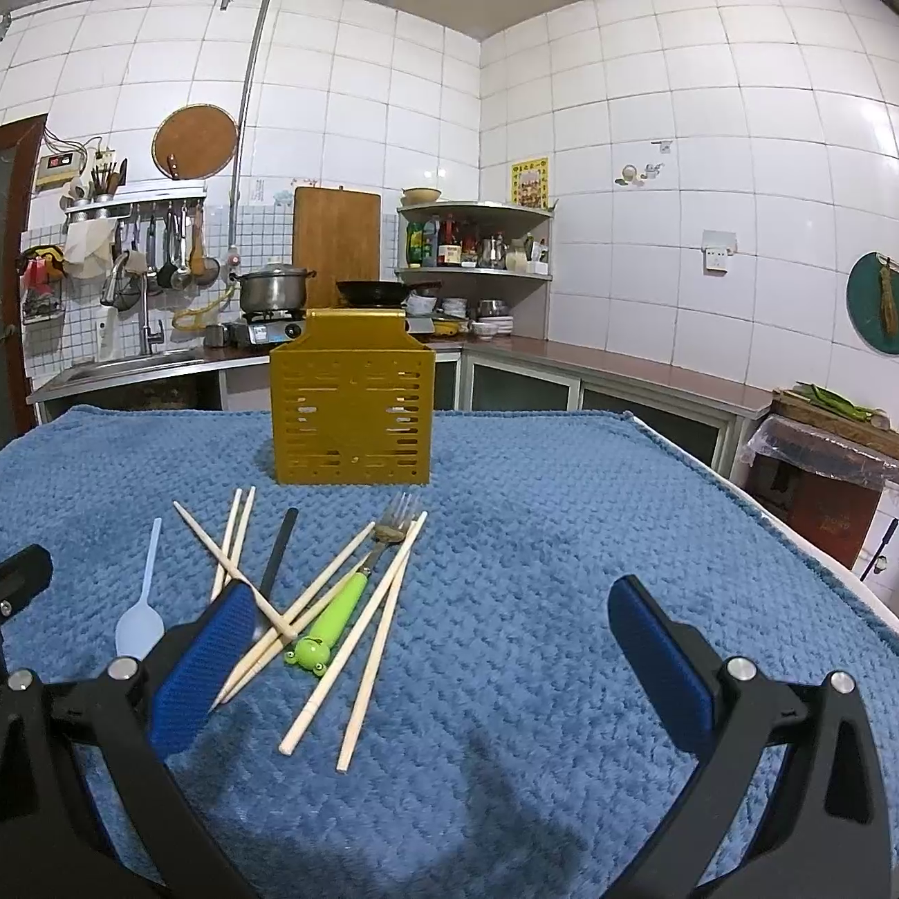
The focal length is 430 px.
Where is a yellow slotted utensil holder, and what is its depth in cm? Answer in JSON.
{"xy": [351, 417], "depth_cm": 38.7}
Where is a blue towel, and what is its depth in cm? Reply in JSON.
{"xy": [568, 554], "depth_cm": 30.9}
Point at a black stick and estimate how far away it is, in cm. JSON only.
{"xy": [279, 550], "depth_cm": 29.6}
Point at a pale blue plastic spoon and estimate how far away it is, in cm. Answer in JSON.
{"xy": [142, 609], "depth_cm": 20.5}
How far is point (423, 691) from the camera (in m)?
0.190
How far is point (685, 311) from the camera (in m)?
1.384
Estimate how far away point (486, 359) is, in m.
1.535
